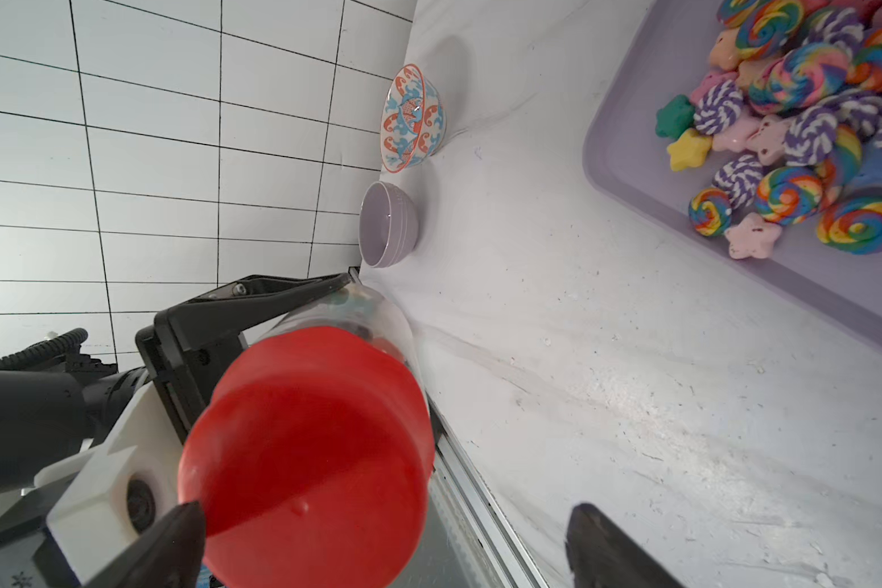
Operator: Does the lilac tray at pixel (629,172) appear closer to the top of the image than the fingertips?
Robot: Yes
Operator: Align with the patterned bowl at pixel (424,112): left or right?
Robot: Right
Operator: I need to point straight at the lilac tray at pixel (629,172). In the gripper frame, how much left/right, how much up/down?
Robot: Right by 0.179 m and up by 0.045 m
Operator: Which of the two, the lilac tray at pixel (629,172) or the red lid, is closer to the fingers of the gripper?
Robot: The red lid
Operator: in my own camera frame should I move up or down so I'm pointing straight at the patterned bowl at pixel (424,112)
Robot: Up
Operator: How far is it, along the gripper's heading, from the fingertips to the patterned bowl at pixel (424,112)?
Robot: 0.438 m
